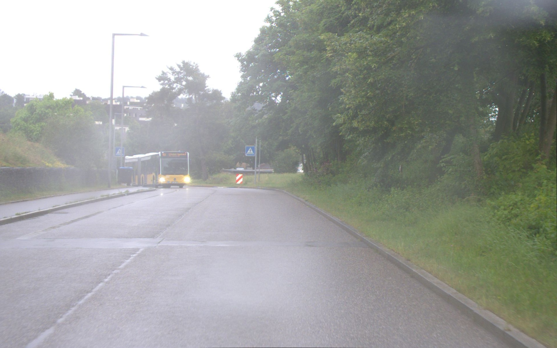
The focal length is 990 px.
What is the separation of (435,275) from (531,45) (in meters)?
12.2

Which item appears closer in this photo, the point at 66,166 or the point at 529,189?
the point at 529,189

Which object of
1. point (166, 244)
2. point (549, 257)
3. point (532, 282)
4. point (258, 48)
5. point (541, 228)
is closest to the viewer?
point (532, 282)

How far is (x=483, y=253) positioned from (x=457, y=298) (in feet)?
11.0

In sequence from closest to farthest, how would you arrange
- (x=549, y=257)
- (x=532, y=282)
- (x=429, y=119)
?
(x=532, y=282) → (x=549, y=257) → (x=429, y=119)

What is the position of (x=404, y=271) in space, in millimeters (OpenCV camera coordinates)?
(1598, 1262, 12448)

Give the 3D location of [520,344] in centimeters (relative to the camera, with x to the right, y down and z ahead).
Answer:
(190, 134, 772)

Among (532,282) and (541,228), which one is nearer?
(532,282)

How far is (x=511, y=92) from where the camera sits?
29.0 meters

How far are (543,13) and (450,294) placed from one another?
30.5 feet

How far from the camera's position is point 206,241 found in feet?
54.5

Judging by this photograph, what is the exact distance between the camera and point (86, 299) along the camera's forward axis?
9874 millimetres

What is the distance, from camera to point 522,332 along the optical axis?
311 inches

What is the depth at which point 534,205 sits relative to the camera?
629 inches

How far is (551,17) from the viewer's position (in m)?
18.4

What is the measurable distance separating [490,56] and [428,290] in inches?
513

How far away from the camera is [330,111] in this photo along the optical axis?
4060 centimetres

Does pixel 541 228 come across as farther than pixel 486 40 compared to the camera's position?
No

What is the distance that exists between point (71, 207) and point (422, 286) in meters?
18.1

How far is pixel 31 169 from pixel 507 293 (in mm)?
26950

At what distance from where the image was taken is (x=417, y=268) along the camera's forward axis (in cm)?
1282

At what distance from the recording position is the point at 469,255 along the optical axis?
507 inches

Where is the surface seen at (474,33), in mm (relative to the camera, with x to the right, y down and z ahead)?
(3964, -2725, 19915)
